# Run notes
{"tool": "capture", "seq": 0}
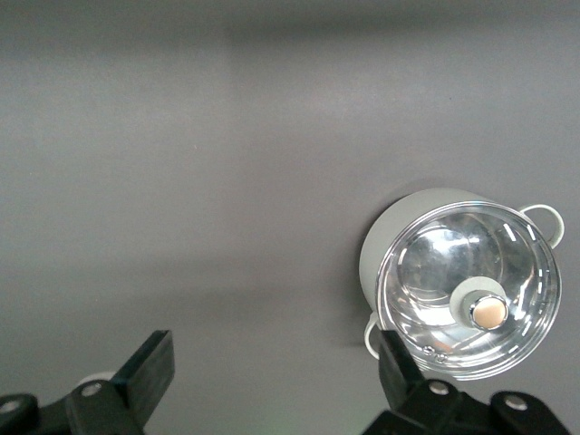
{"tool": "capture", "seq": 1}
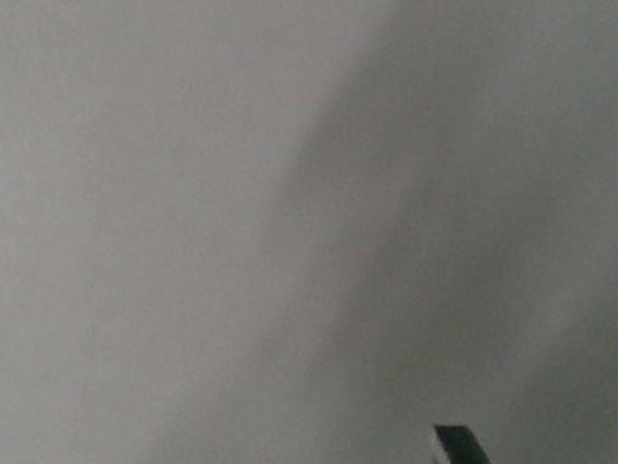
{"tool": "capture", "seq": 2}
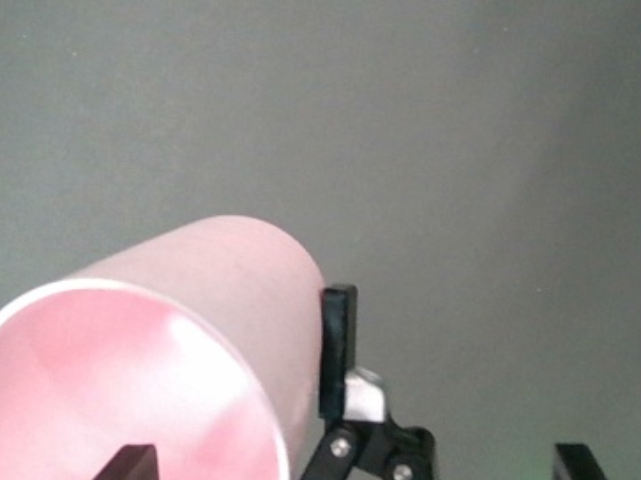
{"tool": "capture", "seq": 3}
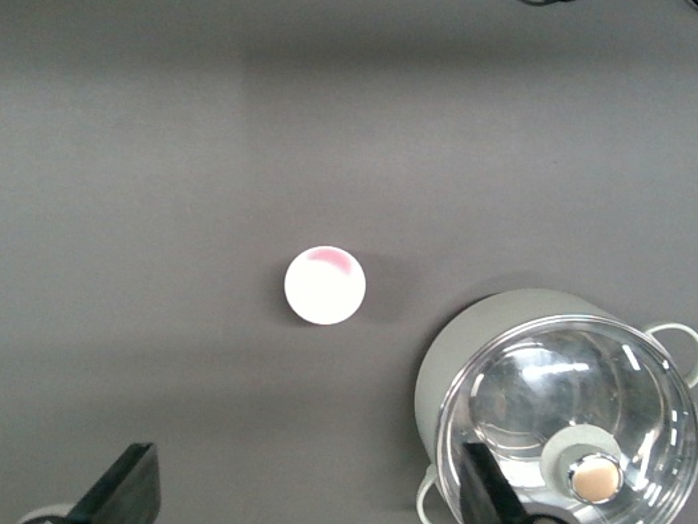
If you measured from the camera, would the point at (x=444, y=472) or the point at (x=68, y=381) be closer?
point at (x=444, y=472)

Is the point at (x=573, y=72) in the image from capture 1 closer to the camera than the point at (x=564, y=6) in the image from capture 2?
no

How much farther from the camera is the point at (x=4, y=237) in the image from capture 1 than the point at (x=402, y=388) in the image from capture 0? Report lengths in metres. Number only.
0.500

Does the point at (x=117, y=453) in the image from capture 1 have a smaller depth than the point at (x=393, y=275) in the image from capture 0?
no

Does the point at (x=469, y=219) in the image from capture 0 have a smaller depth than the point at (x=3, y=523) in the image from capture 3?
yes

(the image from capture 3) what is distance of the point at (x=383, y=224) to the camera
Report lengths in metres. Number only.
0.572

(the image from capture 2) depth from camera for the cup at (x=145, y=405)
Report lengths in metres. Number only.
0.218

